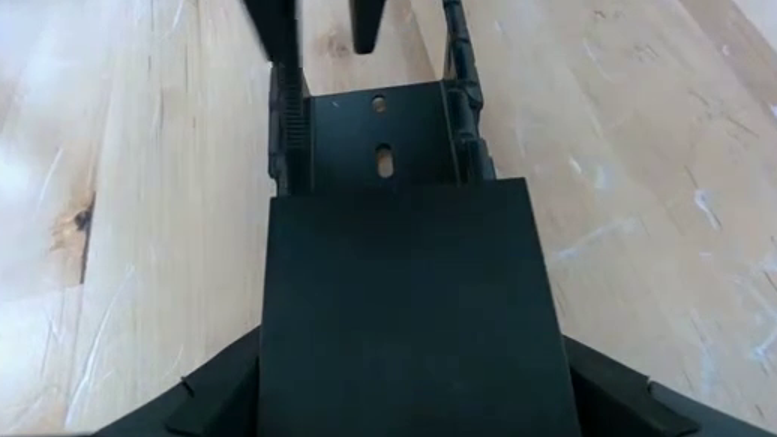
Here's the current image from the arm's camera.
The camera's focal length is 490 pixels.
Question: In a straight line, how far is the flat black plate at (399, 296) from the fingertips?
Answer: That's about 0.029 m.

